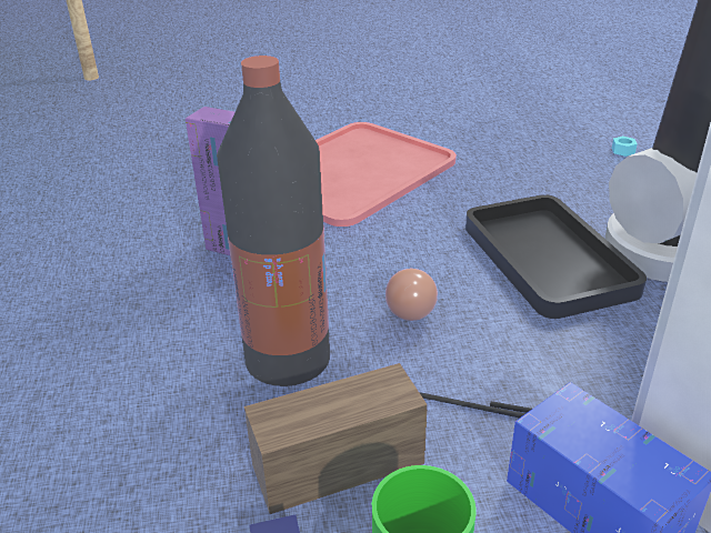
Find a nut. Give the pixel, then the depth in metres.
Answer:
[624, 146], 1.128 metres

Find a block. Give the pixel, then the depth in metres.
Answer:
[336,435], 0.585 metres

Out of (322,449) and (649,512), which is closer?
(649,512)

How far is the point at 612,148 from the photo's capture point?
115.2 cm

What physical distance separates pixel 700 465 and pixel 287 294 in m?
0.360

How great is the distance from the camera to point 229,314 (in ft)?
2.716

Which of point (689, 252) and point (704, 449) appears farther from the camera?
point (704, 449)

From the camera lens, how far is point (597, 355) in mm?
759

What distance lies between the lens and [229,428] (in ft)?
2.252

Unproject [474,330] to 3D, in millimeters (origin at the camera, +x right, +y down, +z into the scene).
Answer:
(128, 69, 797)

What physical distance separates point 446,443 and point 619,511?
0.172 meters

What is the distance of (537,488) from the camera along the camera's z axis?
1.962ft

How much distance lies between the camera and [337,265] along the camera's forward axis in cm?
90.4

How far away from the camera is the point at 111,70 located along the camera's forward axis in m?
1.505

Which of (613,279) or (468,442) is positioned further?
(613,279)

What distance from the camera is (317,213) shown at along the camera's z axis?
65.0 centimetres

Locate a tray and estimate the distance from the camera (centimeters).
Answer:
(373,170), 110.7 centimeters

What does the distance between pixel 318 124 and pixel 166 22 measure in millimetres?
737

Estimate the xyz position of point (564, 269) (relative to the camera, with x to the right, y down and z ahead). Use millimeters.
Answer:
(249, 3, 883)

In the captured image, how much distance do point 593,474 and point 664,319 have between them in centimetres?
12.6
